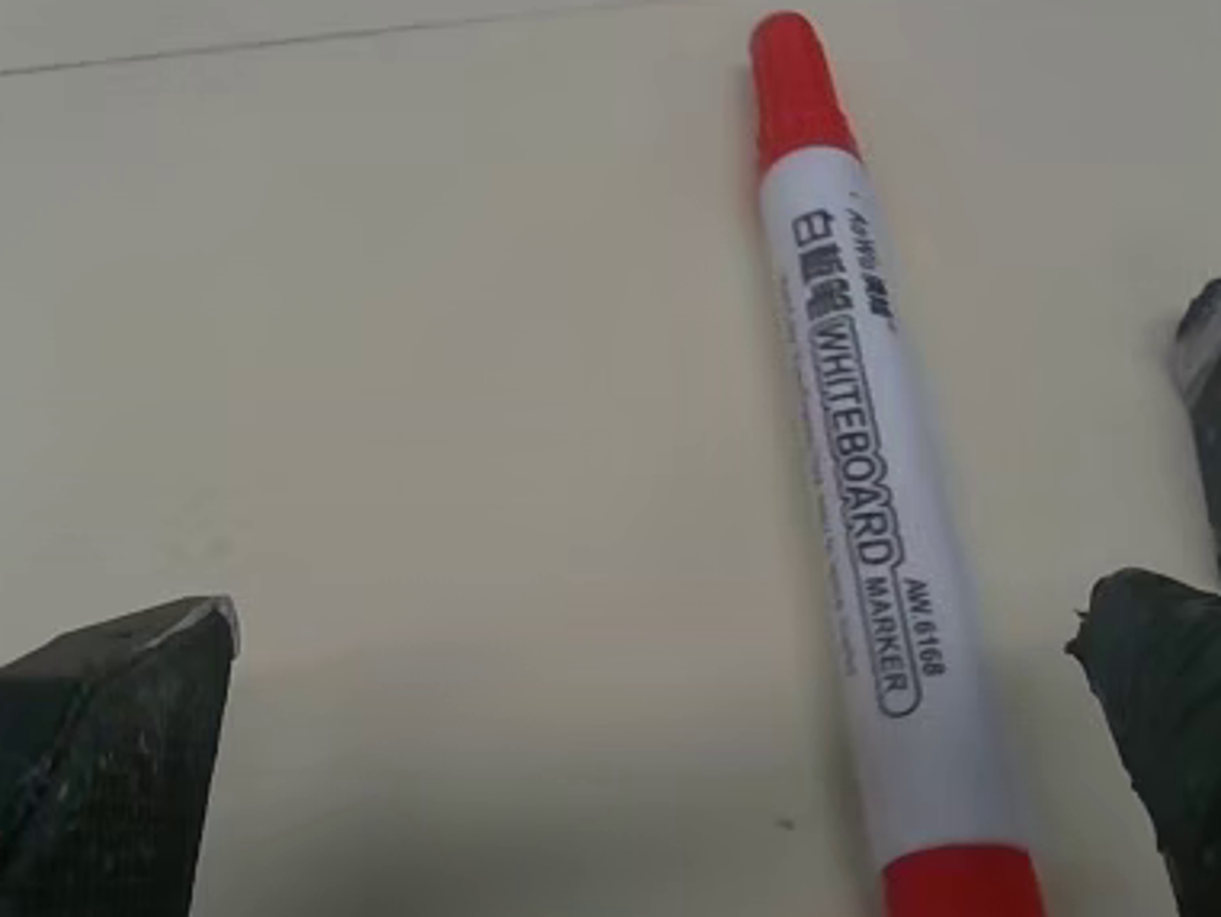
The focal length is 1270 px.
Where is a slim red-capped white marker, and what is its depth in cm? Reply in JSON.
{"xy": [963, 899], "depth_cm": 11.4}
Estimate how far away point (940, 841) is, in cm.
11.8
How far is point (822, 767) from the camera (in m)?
0.136
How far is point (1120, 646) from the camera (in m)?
0.097
